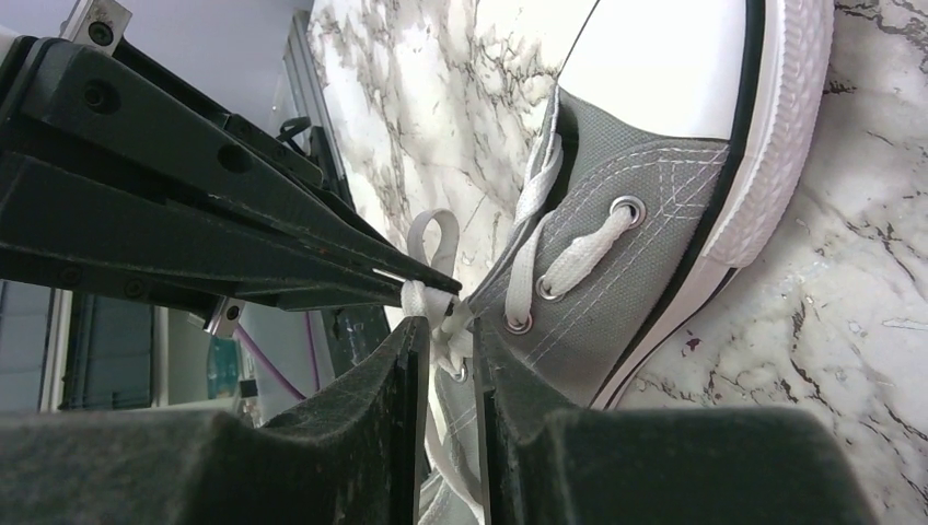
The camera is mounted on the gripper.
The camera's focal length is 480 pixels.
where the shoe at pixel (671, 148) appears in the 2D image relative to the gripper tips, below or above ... above
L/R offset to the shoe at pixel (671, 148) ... right: 2 in
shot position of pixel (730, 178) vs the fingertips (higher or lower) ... higher
